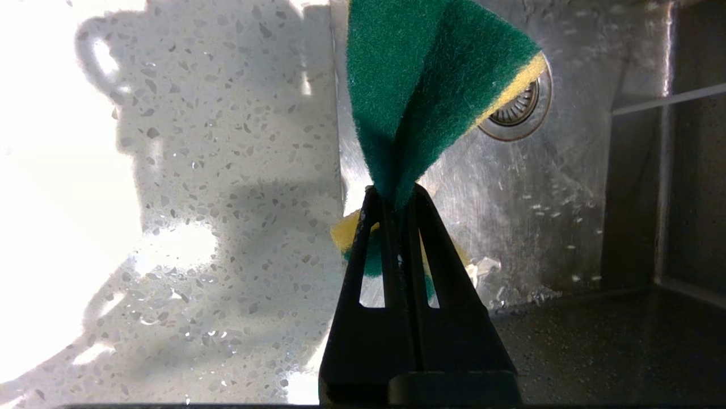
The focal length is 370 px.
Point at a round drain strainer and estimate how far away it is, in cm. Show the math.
Location: (515, 120)
Endpoints: (494, 138), (551, 88)
Apparent span = √((551 - 494)² + (138 - 88)²) = 76 px
Actual span ≈ 9.5 cm
Distance from the camera = focal length · actual span / apparent span = 370 · 9.5 / 76 = 46.2 cm
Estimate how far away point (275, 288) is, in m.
0.161
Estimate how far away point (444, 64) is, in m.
0.094
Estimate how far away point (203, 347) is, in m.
0.154
